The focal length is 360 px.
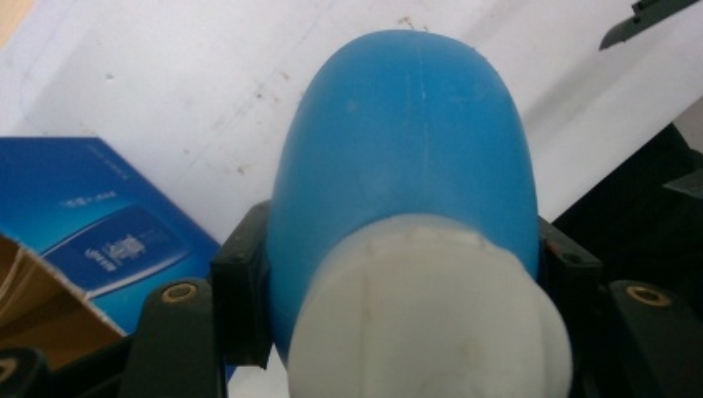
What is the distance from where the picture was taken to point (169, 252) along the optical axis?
0.31m

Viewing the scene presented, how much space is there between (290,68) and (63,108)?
236 millimetres

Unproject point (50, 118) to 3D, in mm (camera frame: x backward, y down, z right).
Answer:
(-364, -82, -307)

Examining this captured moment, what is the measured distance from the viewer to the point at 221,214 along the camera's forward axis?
0.38m

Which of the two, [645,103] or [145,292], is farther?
[645,103]

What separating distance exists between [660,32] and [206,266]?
47.0 cm

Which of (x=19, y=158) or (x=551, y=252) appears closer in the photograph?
(x=551, y=252)

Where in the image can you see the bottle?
[407, 158]

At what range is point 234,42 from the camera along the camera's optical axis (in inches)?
13.47

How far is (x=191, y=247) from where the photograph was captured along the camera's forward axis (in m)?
0.34

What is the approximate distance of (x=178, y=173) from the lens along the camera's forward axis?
1.213 feet

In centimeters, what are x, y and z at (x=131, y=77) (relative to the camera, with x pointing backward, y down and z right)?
(-35.2, -12.0, -21.7)

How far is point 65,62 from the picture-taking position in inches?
13.87

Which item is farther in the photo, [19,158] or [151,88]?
[151,88]

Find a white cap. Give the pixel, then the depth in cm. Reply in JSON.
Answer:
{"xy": [431, 317], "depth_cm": 4.9}

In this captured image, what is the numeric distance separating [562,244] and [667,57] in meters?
0.38

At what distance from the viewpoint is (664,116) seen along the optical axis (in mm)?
341

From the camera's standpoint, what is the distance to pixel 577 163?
0.35 metres

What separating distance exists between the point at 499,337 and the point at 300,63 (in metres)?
0.34
